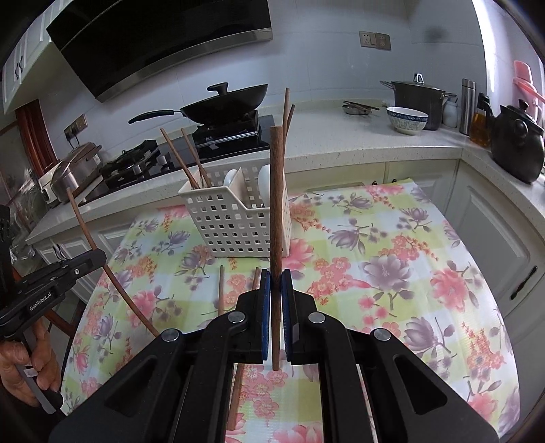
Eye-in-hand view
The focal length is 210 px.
> In the actual world, the surface at [177, 79] is how far from the surface at [185, 180]?
About 70.3 centimeters
> Depth reading at the surface at [130, 341]?
About 25.4 centimeters
> What depth would a depth sensor at the camera report for the surface at [311, 161]?
About 44.4 centimeters
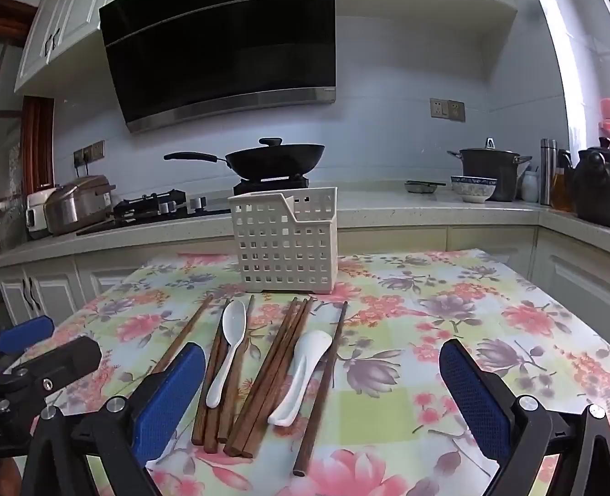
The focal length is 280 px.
> In the actual world, the surface at [247, 119] is how far from the surface at [225, 322]?
About 100.5 centimeters
> Depth reading at the surface at [219, 130]?
About 109.6 centimeters
> What depth would a depth sensor at the camera report for the surface at [247, 119]?
About 108.2 centimeters
